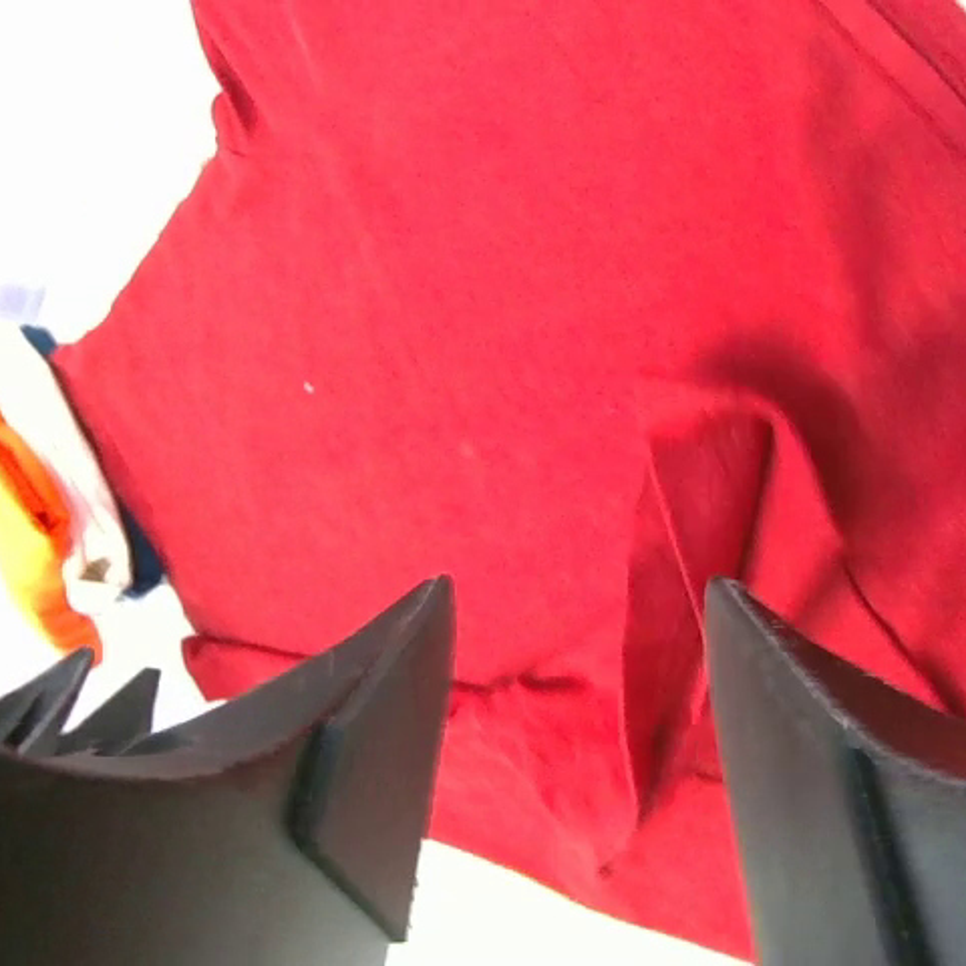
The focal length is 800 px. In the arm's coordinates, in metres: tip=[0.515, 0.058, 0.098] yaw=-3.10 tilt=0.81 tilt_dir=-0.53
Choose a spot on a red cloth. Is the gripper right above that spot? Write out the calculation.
Red cloth: at (584, 310)
Where the gripper would land: (781, 462)
Offset right in the image ≈ -0.067 m
Offset up in the image ≈ 0.028 m
Image right, in the arm's axes = (cos(yaw), sin(yaw)) = (cos(-3.10), sin(-3.10)) = (-0.999, -0.042)
Image up, in the arm's axes = (-sin(yaw), cos(yaw)) = (0.042, -0.999)
Move = offset right · image right + offset up · image up = -0.067 · (-0.999, -0.042) + 0.028 · (0.042, -0.999) = (0.068, -0.025) m
Target = tip + move = (0.515, 0.058) + (0.068, -0.025) = (0.583, 0.033) m
Length of the move = √(0.068² + (-0.025)²) = 0.072 m
Lined up (within 0.02 m)? 0.072 ≥ 0.02, so no
